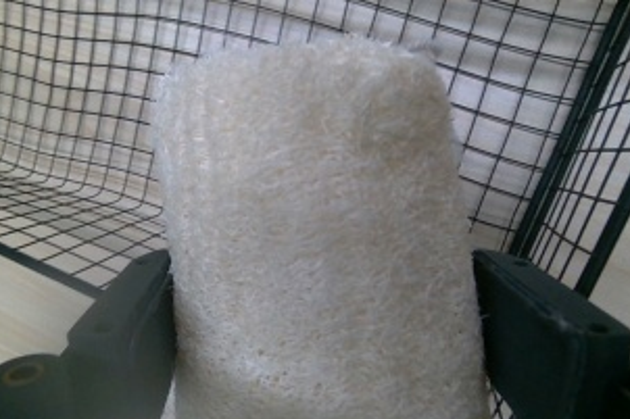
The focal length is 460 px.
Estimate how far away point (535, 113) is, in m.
0.169
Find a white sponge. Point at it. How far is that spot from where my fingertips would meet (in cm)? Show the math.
Where the fingertips would meet: at (320, 276), depth: about 11.2 cm
White sponge: at (330, 380), depth: about 7.7 cm
Ahead = object depth - fingertip depth = 7.7 - 11.2 = -3.5 cm
Right of the fingertips: about -0.1 cm
Down from the fingertips: about 1.6 cm
Distance = sqrt(ahead^2 + right^2 + down^2) = sqrt((-3.5)^2 + (-0.1)^2 + 1.6^2) = 3.8 cm
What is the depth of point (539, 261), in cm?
17.6
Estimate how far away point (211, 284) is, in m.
0.079
